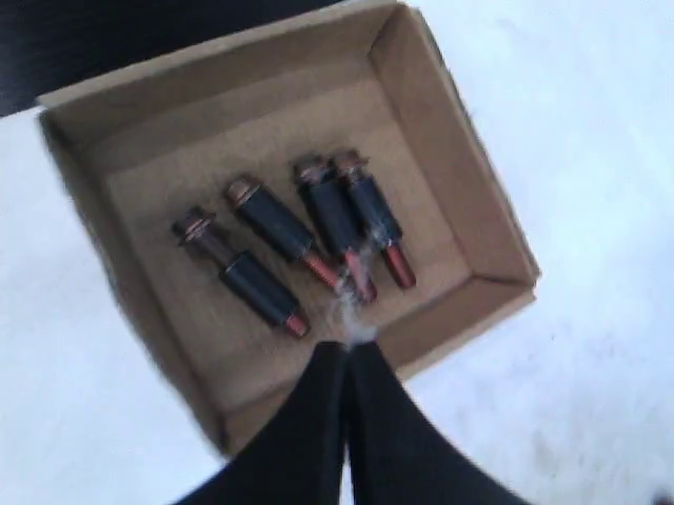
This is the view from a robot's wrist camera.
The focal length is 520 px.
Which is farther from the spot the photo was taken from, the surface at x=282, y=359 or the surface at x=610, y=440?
surface at x=610, y=440
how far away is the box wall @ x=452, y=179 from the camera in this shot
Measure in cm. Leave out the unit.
24.3
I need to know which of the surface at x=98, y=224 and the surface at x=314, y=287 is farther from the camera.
surface at x=314, y=287
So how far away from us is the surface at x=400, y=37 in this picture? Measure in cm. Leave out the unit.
23.3
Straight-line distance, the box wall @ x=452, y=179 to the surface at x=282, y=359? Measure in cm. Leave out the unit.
11.5
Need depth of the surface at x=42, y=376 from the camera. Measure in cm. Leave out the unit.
21.0
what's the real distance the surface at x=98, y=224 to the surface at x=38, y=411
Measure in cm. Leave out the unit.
8.0
